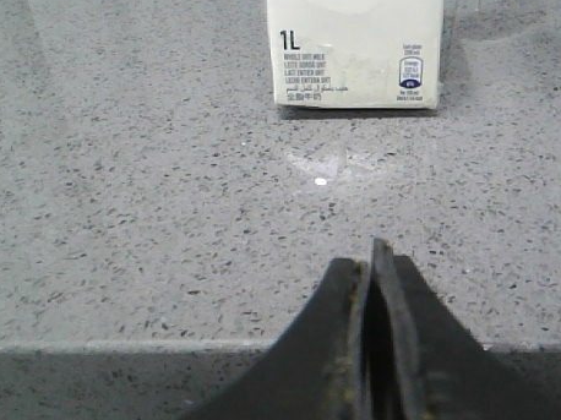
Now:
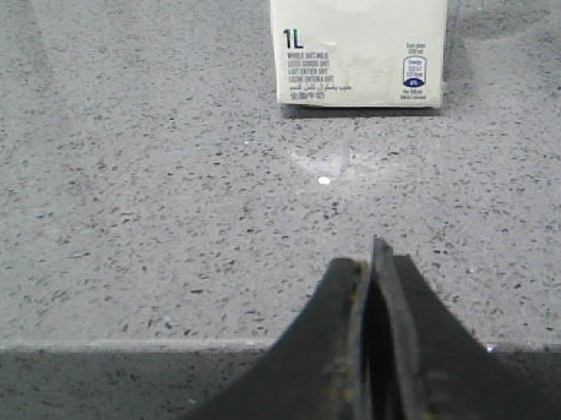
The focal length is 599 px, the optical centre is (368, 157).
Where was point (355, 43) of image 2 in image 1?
[352, 44]
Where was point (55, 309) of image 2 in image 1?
[52, 310]
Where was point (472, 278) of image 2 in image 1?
[468, 278]
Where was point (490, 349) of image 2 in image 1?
[486, 349]
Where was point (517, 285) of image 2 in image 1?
[513, 286]
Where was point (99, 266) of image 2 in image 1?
[96, 267]
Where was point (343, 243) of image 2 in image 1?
[340, 243]
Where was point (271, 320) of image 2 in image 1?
[267, 320]
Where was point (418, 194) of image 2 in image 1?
[414, 194]
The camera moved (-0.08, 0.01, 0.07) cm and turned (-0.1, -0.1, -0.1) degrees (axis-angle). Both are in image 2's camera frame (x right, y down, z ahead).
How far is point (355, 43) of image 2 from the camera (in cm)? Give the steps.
Match in image 1: (352, 44)
Lens distortion: small
With the camera's turn undone = (352, 44) rotated by (0.1, 0.1, 0.1) degrees = (353, 43)
Shift in x = 353 − 355 = -2 px, too small to triangulate
Depth ≈ 25.5 cm
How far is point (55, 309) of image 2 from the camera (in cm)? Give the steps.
Match in image 1: (52, 310)
Lens distortion: small
With the camera's turn undone = (52, 310) rotated by (0.1, 0.1, 0.1) degrees = (53, 308)
Shift in x = 53 − 55 = -2 px, too small to triangulate
Depth ≈ 17.9 cm
